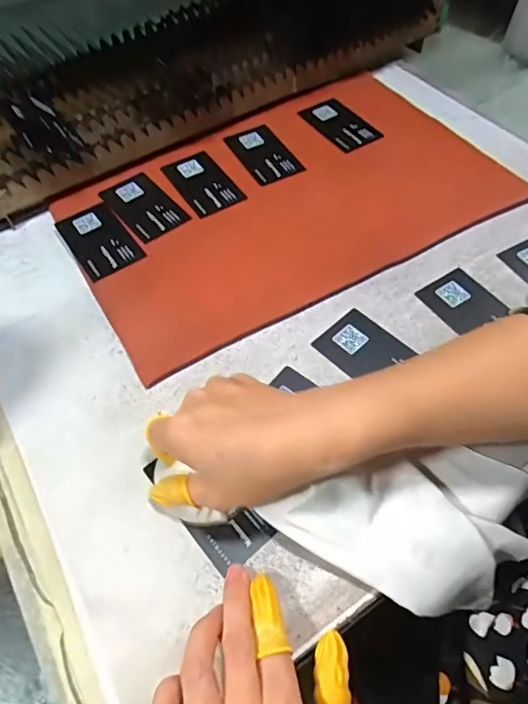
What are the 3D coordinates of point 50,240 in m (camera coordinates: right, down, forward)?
(-0.194, -0.101, 0.440)

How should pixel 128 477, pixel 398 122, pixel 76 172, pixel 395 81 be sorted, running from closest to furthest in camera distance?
pixel 128 477, pixel 76 172, pixel 398 122, pixel 395 81

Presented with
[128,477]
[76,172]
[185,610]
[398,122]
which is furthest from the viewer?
[398,122]

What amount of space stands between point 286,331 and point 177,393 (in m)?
0.10

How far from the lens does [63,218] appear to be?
0.46 m

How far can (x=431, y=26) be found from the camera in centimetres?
58.4

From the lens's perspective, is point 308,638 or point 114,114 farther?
point 114,114

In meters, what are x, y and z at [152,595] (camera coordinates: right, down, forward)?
(-0.063, 0.138, 0.274)

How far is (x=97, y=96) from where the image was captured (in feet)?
1.71

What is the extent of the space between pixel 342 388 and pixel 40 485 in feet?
0.67

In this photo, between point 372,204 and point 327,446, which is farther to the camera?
point 372,204

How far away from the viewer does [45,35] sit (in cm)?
70.3

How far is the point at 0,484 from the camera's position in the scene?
314mm

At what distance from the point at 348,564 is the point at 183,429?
0.12 m

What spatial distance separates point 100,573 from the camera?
0.923ft

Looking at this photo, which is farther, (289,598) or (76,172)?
(76,172)

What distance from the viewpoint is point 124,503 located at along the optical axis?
0.30 metres

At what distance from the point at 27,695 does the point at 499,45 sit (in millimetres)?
789

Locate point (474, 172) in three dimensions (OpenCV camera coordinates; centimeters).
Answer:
(20.3, -17.4, 46.8)

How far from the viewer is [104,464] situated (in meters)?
0.32

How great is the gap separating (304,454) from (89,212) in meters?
0.33

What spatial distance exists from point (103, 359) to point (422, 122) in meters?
0.41

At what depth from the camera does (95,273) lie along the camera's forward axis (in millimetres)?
408
